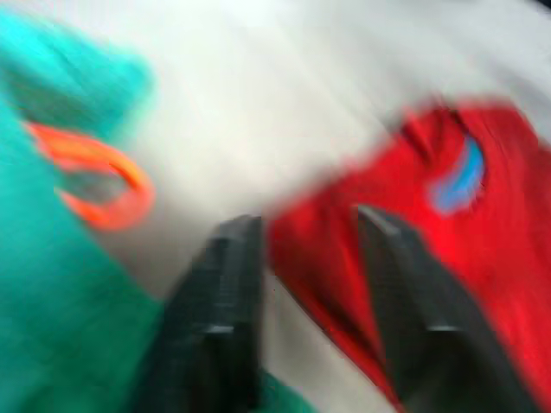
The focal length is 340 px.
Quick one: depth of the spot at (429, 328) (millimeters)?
60 millimeters
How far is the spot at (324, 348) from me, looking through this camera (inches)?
4.6 inches
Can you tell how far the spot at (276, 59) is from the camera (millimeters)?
242 millimeters
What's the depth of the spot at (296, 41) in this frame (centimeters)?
26.8 centimeters
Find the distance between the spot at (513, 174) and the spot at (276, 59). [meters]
0.176 meters
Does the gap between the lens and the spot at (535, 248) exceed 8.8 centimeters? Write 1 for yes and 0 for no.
1
